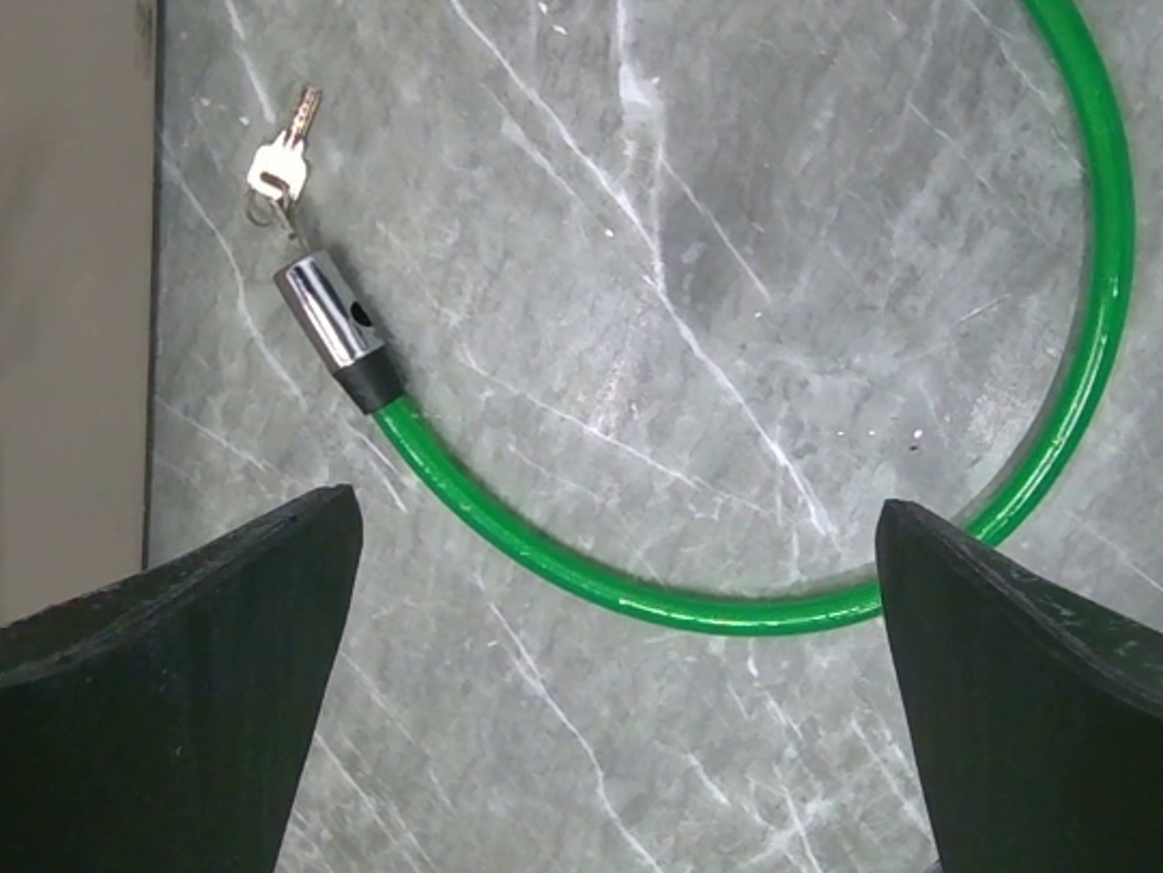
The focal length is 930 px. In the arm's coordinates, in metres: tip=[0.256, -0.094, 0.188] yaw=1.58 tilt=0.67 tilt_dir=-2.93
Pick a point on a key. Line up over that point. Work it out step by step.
Key: pixel (280, 173)
Where the gripper would land: (724, 338)
Offset right in the image ≈ -0.159 m
Offset up in the image ≈ 0.055 m
Image right, in the arm's axes = (cos(yaw), sin(yaw)) = (cos(1.58), sin(1.58)) = (-0.009, 1.000)
Image up, in the arm's axes = (-sin(yaw), cos(yaw)) = (-1.000, -0.009)
Move = offset right × image right + offset up × image up = -0.159 × (-0.009, 1.000) + 0.055 × (-1.000, -0.009) = (-0.054, -0.159) m
New position = tip + move = (0.256, -0.094) + (-0.054, -0.159) = (0.202, -0.253) m
Length of the move = √((-0.054)² + (-0.159)²) = 0.168 m
Lined up before moving (within 0.02 m)? 0.168 ≥ 0.02, so no
